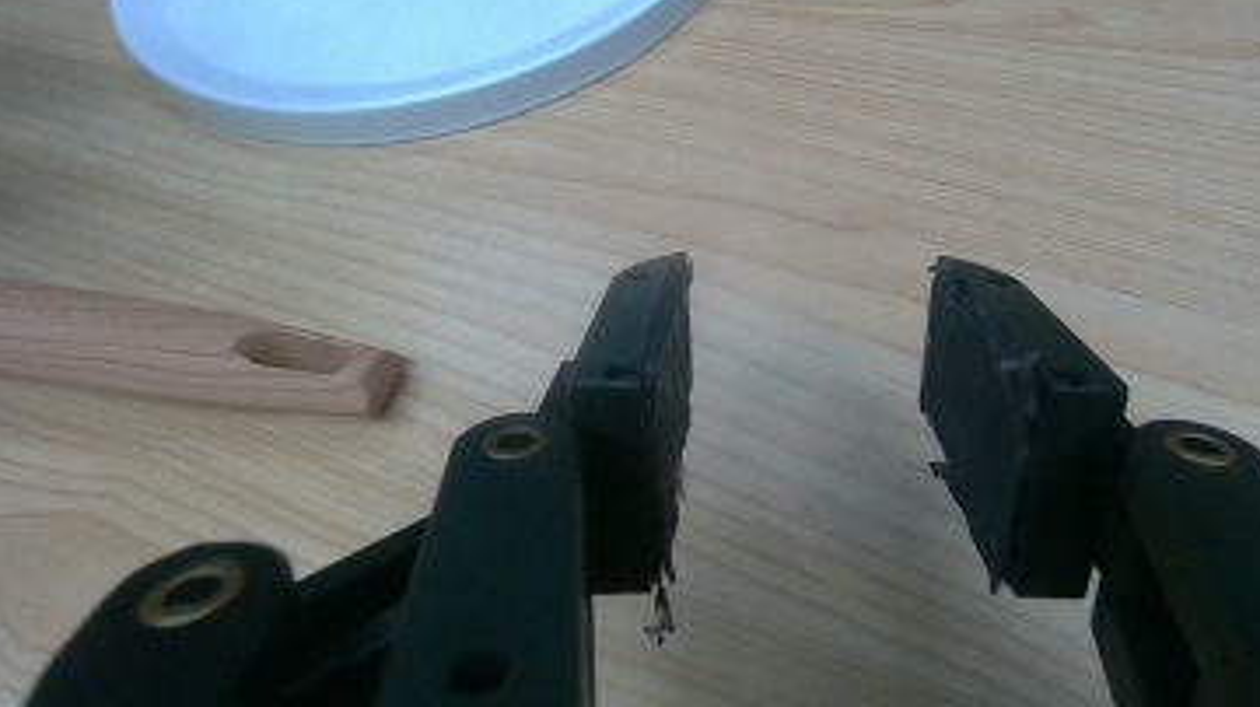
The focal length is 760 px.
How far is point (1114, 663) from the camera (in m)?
0.07
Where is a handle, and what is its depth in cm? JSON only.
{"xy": [78, 337], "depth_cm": 15.2}
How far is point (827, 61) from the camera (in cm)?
21.4
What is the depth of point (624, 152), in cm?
20.0
